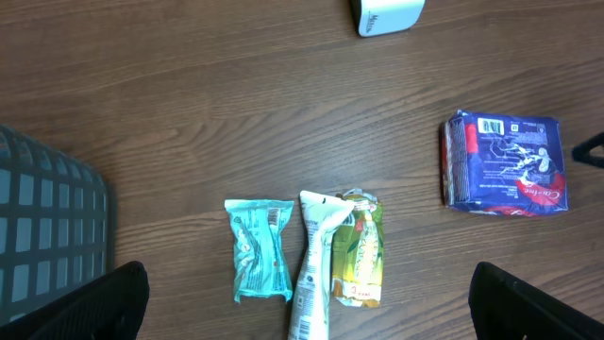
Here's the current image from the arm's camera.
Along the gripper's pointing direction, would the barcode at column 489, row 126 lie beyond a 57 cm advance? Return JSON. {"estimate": false}
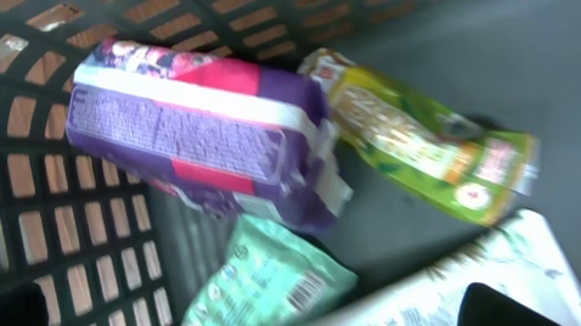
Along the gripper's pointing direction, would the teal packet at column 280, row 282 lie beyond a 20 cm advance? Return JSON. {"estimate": false}
